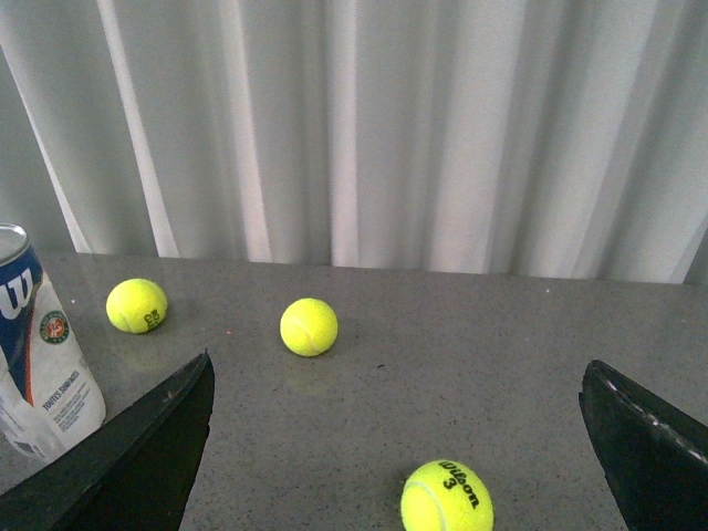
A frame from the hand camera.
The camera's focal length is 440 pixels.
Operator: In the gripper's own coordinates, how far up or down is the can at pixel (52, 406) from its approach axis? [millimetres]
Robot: down by 209mm
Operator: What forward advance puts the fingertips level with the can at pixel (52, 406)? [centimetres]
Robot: 18.1cm
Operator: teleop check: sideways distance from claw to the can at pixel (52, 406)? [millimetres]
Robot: left by 259mm
